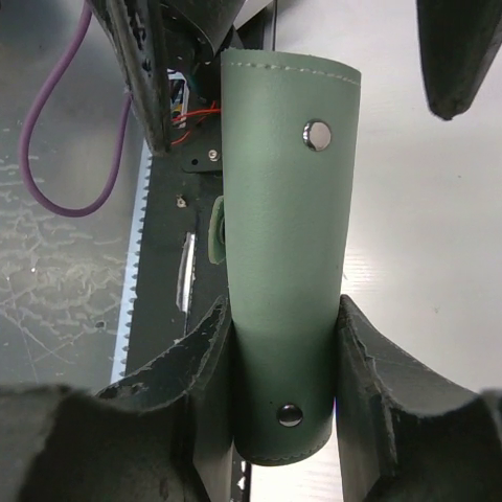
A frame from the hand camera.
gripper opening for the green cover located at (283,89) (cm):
3
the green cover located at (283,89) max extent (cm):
10
